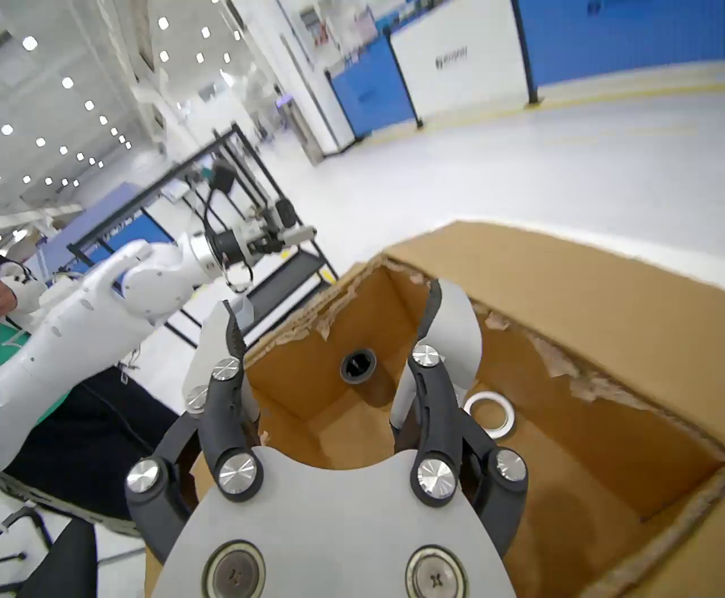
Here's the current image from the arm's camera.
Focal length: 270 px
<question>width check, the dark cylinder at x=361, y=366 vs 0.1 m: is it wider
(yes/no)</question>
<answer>No</answer>
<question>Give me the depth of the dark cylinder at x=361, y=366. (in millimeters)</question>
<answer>349</answer>
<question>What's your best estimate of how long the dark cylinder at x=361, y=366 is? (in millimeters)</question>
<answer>83</answer>
